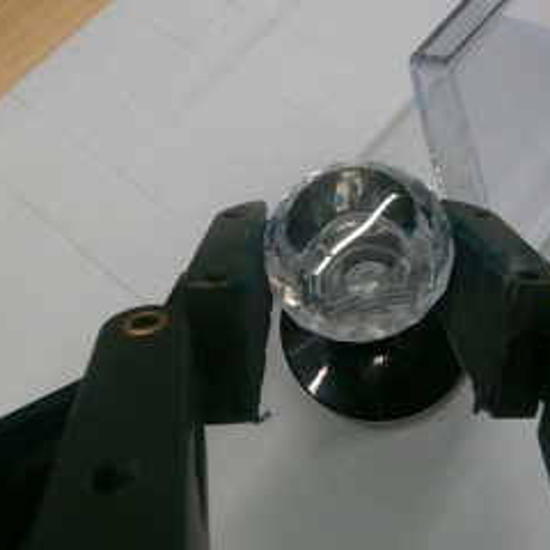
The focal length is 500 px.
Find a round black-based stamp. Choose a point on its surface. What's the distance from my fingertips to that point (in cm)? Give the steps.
Where the fingertips would meet: pixel (350, 254), depth: about 10.8 cm
Round black-based stamp: pixel (360, 269), depth: about 9.4 cm
Forward = object depth - fingertip depth = 9.4 - 10.8 = -1.4 cm
Right of the fingertips: about 0.1 cm
Down from the fingertips: about 0.3 cm
Total distance = sqrt(forward^2 + right^2 + down^2) = sqrt((-1.4)^2 + 0.1^2 + 0.3^2) = 1.4 cm
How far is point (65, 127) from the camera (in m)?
0.199
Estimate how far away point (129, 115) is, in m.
0.198
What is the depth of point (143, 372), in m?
0.066
